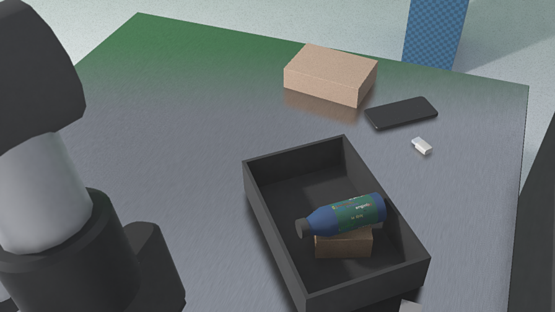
Between the bottle at <343, 216> and the phone at <400, 113>, the more distant from the lens is the phone.
Between the box at <331, 74> and pixel <209, 254>, the more distant from the lens is the box at <331, 74>.
Between pixel <364, 214> and the plug at <422, 145>, the more distant from the lens is the plug at <422, 145>.
Between pixel <189, 173> and pixel <334, 270>, the more distant from the lens is pixel <189, 173>.
